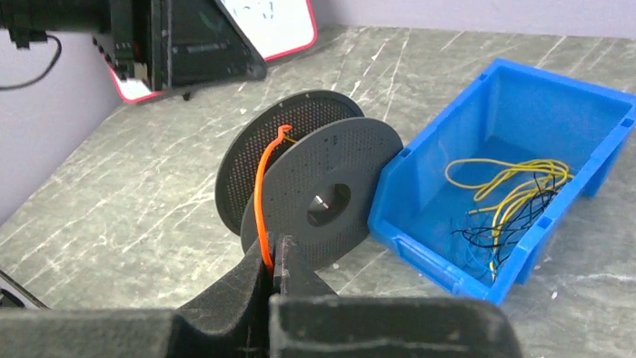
The longest measurement of the blue bin is around 25.3cm.
The camera sees the blue bin at a depth of 46.1cm.
The range from the camera to the dark grey two-disc spool at (320,179) is 37.4cm.
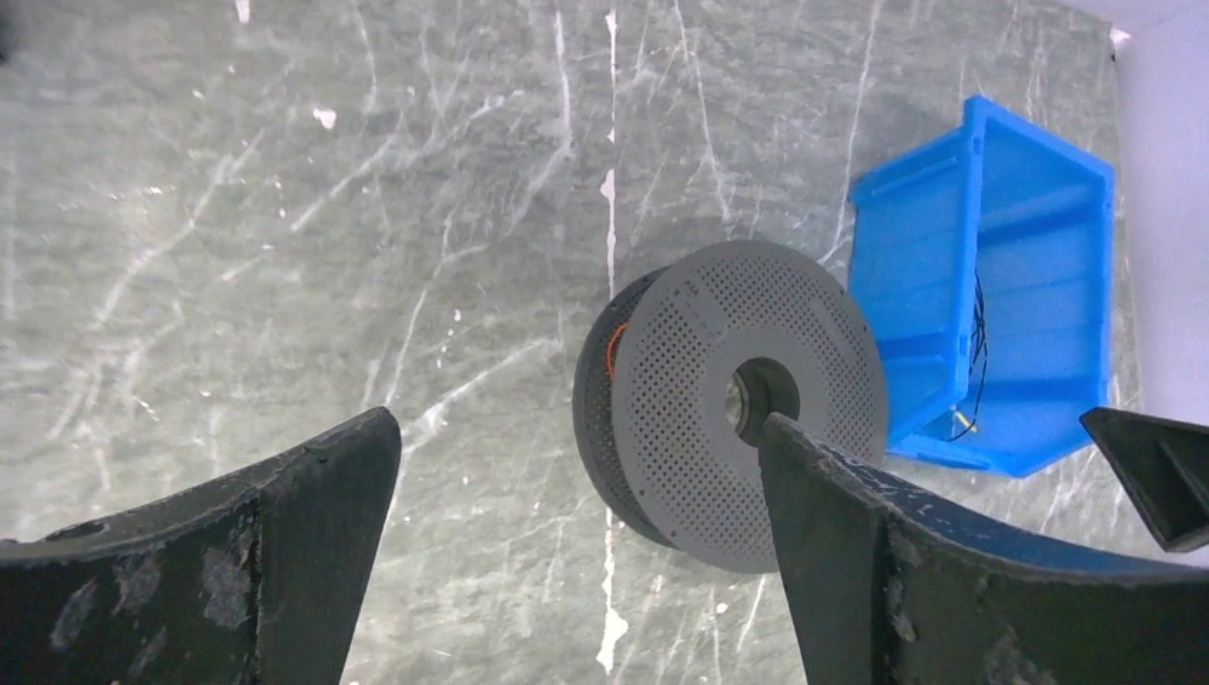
The camera sees the dark grey two-disc spool at (744,317) at a depth of 37.1cm.
The range from the camera to the blue bin is 39.1cm.
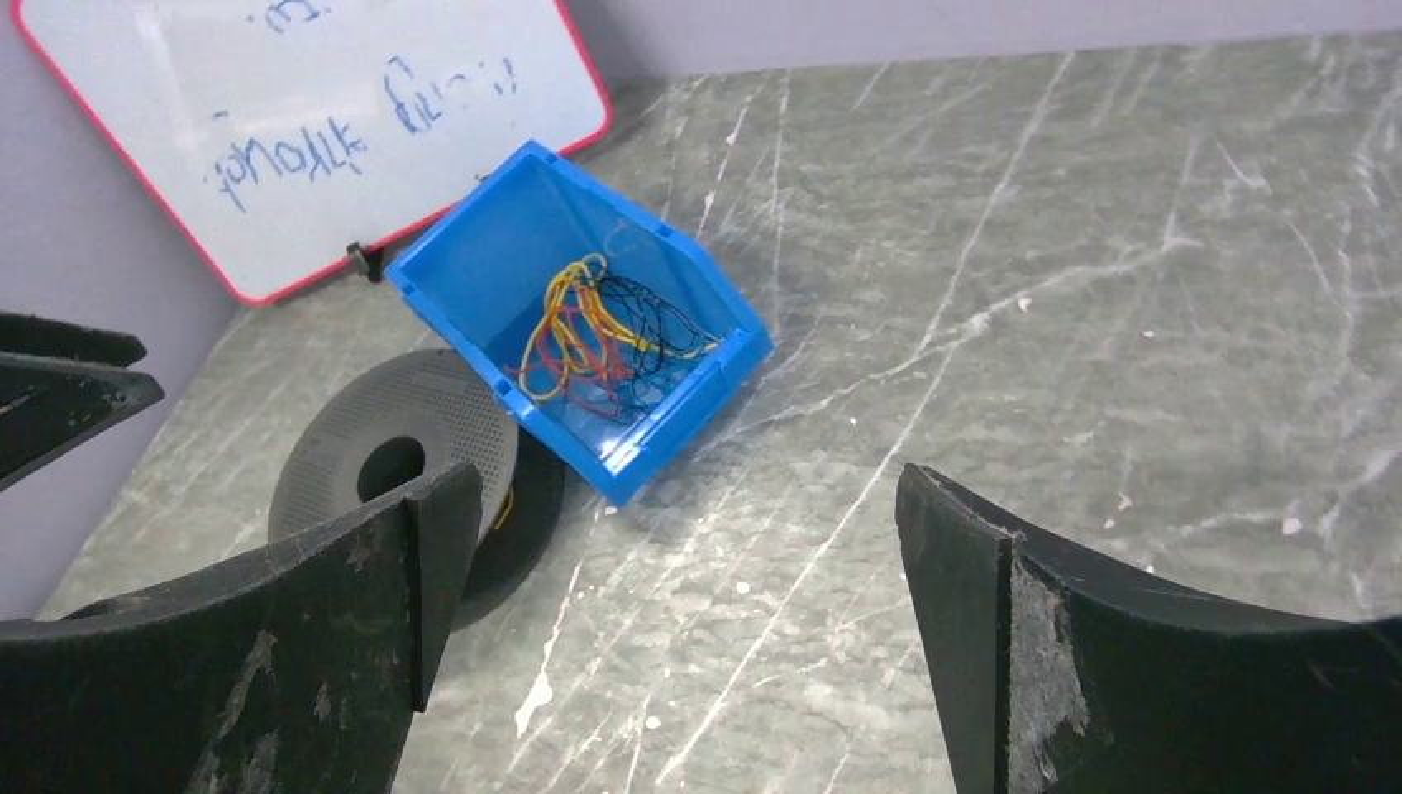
The camera sees the blue bin at a depth of 58.1cm.
The range from the camera to the dark grey two-disc spool at (415,417) is 51.1cm.
